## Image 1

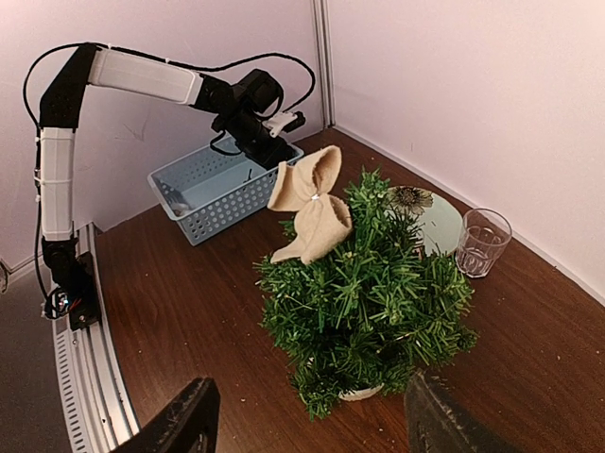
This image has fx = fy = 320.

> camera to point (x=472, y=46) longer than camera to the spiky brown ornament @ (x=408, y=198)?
no
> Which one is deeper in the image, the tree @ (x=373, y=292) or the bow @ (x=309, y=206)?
the bow
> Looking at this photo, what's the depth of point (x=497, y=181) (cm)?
about 55.0 cm
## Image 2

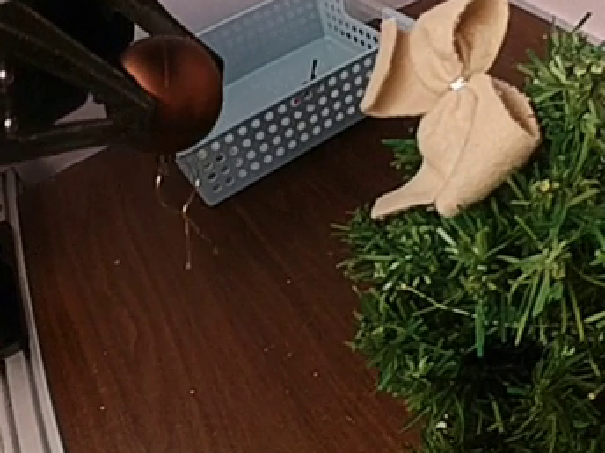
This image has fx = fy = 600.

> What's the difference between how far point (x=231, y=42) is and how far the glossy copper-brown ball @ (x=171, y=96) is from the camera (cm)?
about 50.8 cm
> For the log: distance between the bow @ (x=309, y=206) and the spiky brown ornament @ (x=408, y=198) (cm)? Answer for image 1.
about 42.8 cm
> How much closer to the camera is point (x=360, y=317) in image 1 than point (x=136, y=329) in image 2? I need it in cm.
32.6 cm
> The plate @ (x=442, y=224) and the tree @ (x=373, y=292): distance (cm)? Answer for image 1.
about 43.7 cm
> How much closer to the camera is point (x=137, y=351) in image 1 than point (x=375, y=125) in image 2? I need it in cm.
19.8 cm
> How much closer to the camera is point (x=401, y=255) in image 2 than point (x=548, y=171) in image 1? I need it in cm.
21.7 cm
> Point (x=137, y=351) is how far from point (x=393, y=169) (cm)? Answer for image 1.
about 63.9 cm
